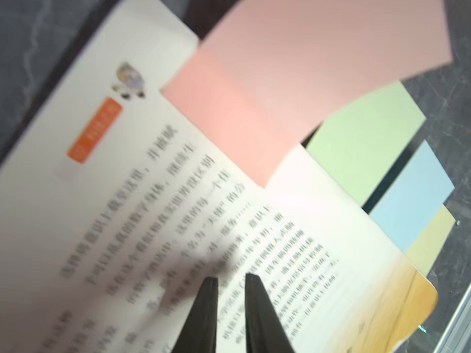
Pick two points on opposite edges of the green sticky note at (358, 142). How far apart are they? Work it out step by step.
Real span ≈ 5.9 cm
Edge pixels: (332, 177), (403, 86)
Apparent span = √((403 - 332)² + (177 - 86)²) = 115 px
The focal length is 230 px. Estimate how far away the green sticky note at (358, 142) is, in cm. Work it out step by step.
Distance from the camera = focal length · real span / apparent span = 230 · 5.9 / 115 = 11.8 cm
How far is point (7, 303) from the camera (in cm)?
7.4
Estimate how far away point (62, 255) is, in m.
0.076
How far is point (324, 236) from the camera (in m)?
0.117
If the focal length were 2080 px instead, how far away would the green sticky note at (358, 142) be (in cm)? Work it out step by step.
Distance from the camera = focal length · real span / apparent span = 2080 · 5.9 / 115 = 106.7 cm
